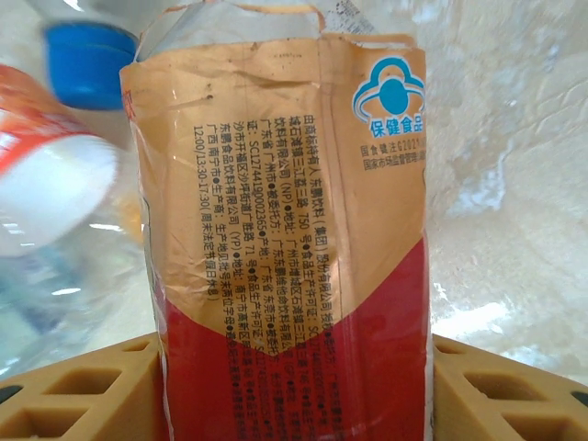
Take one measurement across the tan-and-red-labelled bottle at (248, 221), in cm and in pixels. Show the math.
Real span: about 4.8 cm
Edges: (145, 224), (424, 217)
Span in pixels = sqrt((424 - 145)^2 + (224 - 217)^2) = 279 px
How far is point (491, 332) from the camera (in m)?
0.145
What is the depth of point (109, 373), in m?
0.071
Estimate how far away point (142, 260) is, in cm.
16.8
